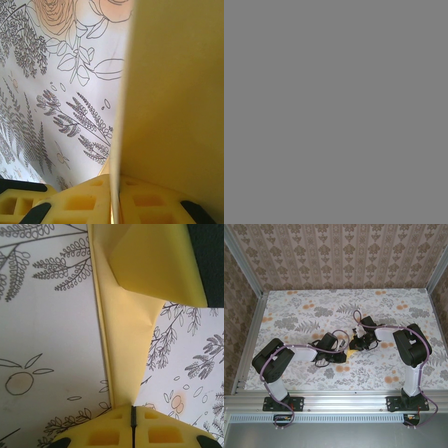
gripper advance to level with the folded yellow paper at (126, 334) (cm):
1.3
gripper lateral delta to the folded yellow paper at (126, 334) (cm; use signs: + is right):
-0.4
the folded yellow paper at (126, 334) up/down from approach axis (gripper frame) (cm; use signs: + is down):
-3.7
